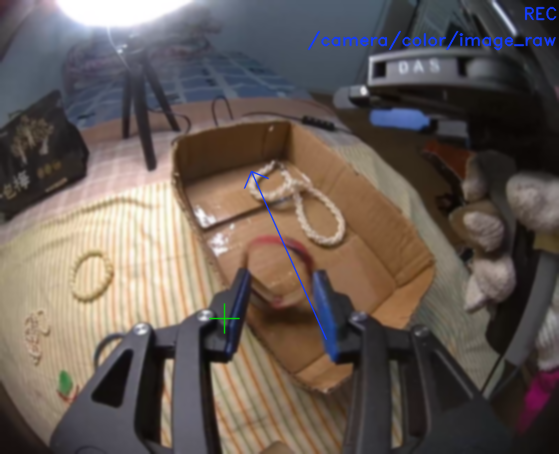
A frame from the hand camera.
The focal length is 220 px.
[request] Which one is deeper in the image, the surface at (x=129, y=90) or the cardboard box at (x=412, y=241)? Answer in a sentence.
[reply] Of the cardboard box at (x=412, y=241) and the surface at (x=129, y=90), the more remote from the camera is the surface at (x=129, y=90).
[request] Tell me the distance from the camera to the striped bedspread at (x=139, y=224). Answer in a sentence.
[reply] The striped bedspread at (x=139, y=224) appears at a camera distance of 0.201 m.
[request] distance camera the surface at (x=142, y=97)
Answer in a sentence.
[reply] The surface at (x=142, y=97) appears at a camera distance of 0.214 m.
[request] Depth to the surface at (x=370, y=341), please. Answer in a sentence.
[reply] The picture puts the surface at (x=370, y=341) at a depth of 0.059 m.
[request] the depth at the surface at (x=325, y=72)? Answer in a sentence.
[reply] The surface at (x=325, y=72) lies at roughly 1.553 m from the camera.
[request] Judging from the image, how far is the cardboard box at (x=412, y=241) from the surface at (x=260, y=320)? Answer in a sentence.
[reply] A straight line from the cardboard box at (x=412, y=241) to the surface at (x=260, y=320) would be 0.165 m long.
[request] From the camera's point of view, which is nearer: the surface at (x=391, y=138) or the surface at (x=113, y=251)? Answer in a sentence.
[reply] Comparing the surface at (x=391, y=138) with the surface at (x=113, y=251), the nearer to the camera is the surface at (x=113, y=251).
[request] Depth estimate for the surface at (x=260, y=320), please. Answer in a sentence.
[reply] From where the picture was taken, the surface at (x=260, y=320) is about 0.165 m away.
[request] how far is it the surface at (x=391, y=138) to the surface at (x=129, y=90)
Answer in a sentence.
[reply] The distance from the surface at (x=391, y=138) to the surface at (x=129, y=90) is 1.640 m.
